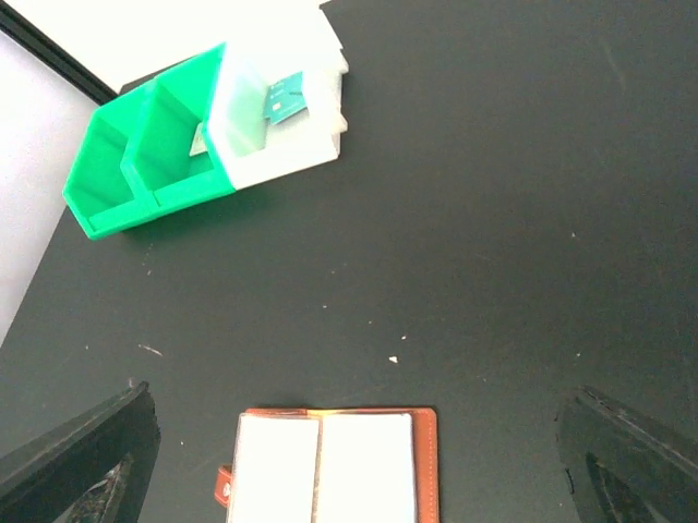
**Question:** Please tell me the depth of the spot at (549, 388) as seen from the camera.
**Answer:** Around 262 millimeters

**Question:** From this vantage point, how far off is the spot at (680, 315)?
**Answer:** Around 246 millimeters

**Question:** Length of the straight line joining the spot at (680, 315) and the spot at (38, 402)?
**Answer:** Around 632 millimeters

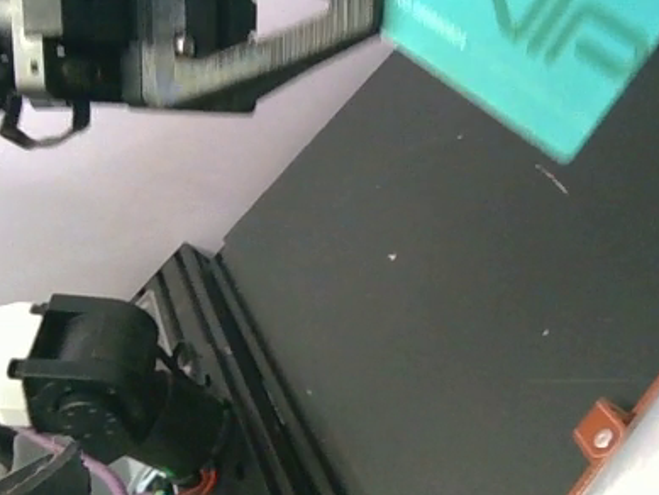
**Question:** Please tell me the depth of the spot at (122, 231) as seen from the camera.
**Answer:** Around 740 millimeters

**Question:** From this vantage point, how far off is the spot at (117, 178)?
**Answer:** Around 716 millimeters

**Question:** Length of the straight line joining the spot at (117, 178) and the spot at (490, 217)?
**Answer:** Around 432 millimeters

